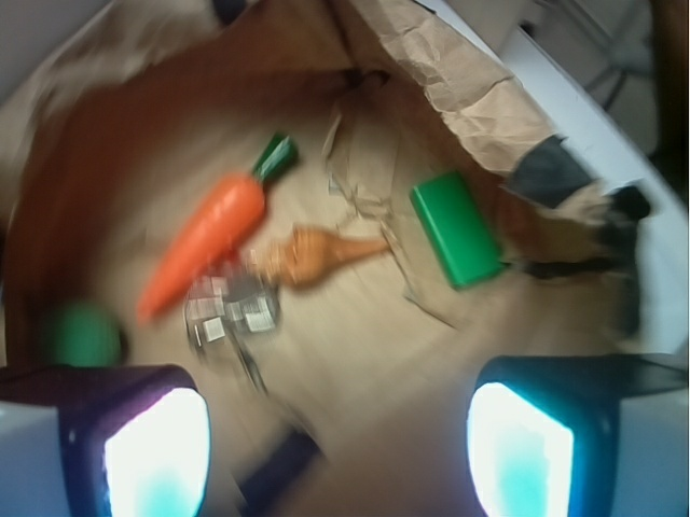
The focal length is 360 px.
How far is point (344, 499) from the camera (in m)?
0.177
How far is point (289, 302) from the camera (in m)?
0.199
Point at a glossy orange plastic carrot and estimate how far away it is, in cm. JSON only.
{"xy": [231, 212], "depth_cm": 19.5}
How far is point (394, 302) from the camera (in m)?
0.199
